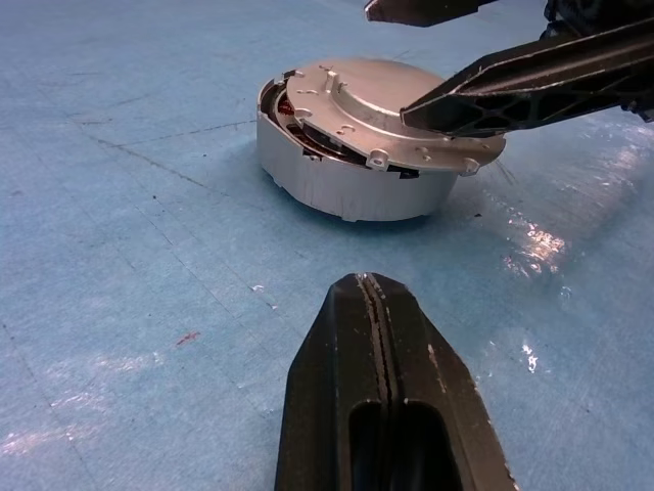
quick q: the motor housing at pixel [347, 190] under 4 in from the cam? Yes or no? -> no
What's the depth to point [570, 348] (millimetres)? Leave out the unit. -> 143
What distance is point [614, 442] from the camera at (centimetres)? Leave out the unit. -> 12.0
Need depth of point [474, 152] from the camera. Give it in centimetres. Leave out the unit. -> 15.6
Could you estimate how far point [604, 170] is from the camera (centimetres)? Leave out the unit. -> 24.2
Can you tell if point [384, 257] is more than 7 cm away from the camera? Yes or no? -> yes
